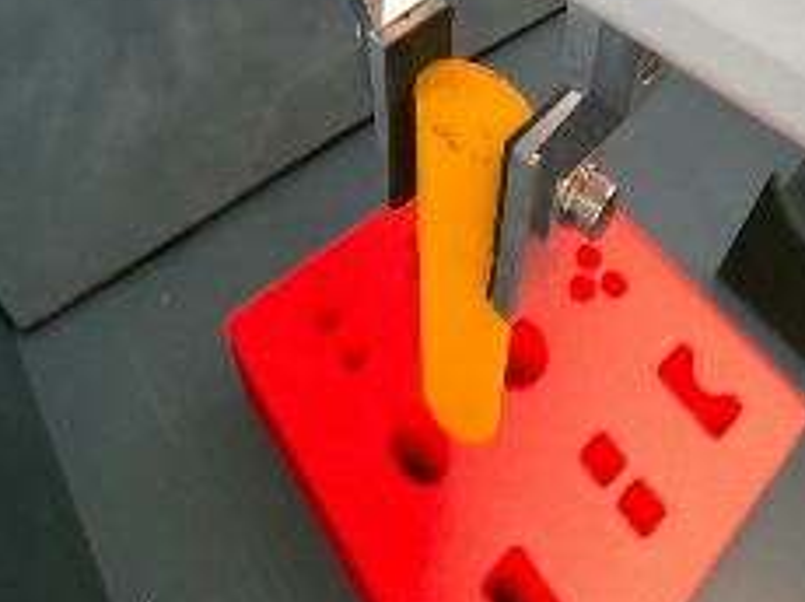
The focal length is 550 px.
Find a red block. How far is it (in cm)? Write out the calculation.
Position in the image: (519, 484)
Edge pixels: (348, 568), (744, 337)
Apparent span = sqrt((744 - 348)^2 + (568 - 337)^2) = 458 px
Real span: about 24.0 cm
Distance = focal length * real span / apparent span = 550 * 24.0 / 458 = 28.8 cm
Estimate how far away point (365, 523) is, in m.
0.25
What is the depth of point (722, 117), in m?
0.48
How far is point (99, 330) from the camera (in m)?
0.35
